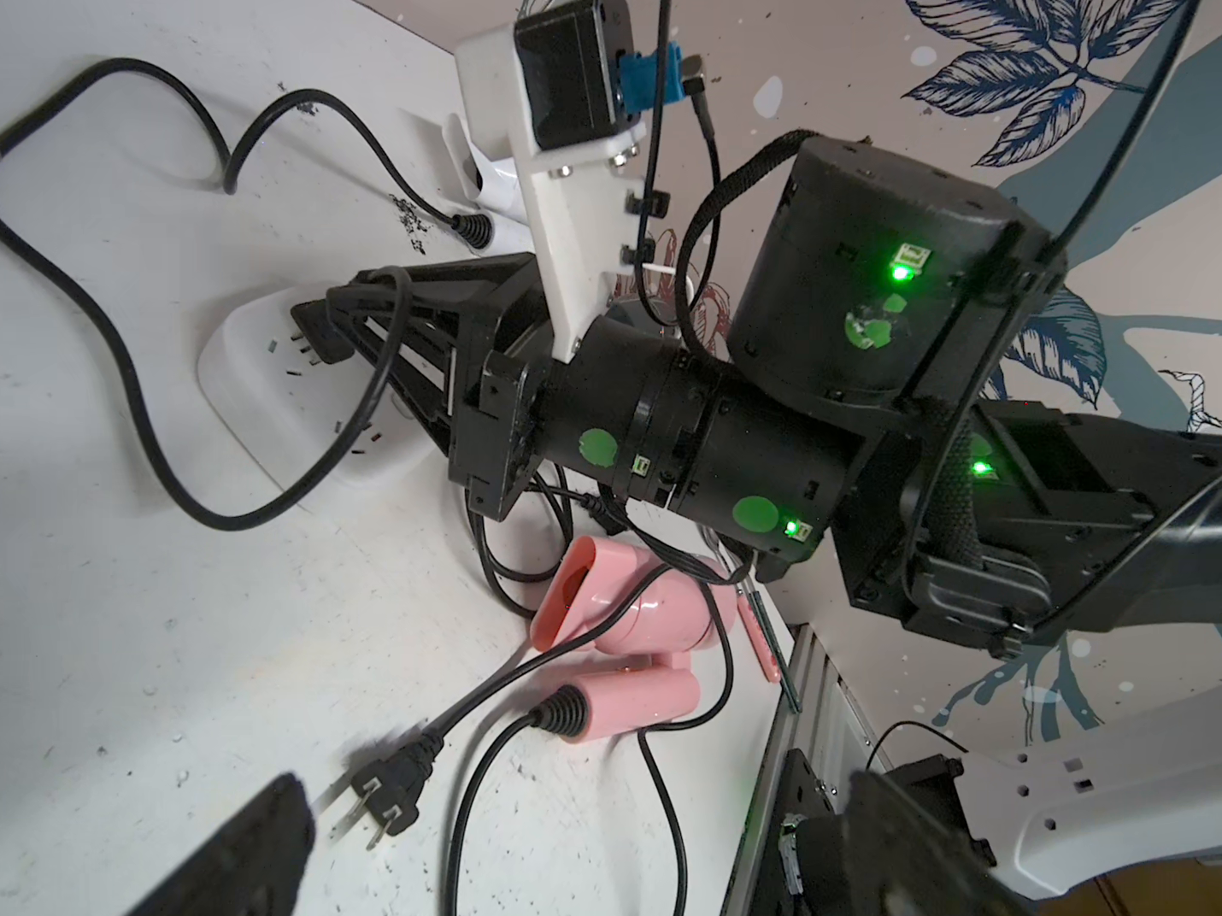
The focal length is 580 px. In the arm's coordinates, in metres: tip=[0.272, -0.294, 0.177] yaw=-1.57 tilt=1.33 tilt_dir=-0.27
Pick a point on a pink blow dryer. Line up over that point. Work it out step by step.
Pink blow dryer: at (665, 624)
Where the gripper would land: (183, 912)
Error right in the picture ≈ 0.195 m
Error up in the picture ≈ 0.149 m
Picture right, in the arm's axes = (cos(yaw), sin(yaw)) = (cos(-1.57), sin(-1.57)) = (0.001, -1.000)
Picture up, in the arm's axes = (-sin(yaw), cos(yaw)) = (1.000, 0.001)
Move = error right × picture right + error up × picture up = 0.195 × (0.001, -1.000) + 0.149 × (1.000, 0.001) = (0.149, -0.195) m
New position = tip + move = (0.272, -0.294) + (0.149, -0.195) = (0.421, -0.489) m
Distance to move = √(0.149² + (-0.195)²) = 0.245 m
Lined up to begin with (within 0.02 m)? 0.245 ≥ 0.02, so no
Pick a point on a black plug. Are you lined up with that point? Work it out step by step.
Black plug: at (391, 780)
Where the gripper would land: (183, 912)
Error right in the picture ≈ 0.052 m
Error up in the picture ≈ 0.043 m
Picture right, in the arm's axes = (cos(yaw), sin(yaw)) = (cos(-1.57), sin(-1.57)) = (0.001, -1.000)
Picture up, in the arm's axes = (-sin(yaw), cos(yaw)) = (1.000, 0.001)
Move = error right × picture right + error up × picture up = 0.052 × (0.001, -1.000) + 0.043 × (1.000, 0.001) = (0.043, -0.052) m
New position = tip + move = (0.272, -0.294) + (0.043, -0.052) = (0.315, -0.346) m
Distance to move = √(0.043² + (-0.052)²) = 0.067 m
Lined up (within 0.02 m)? 0.067 ≥ 0.02, so no
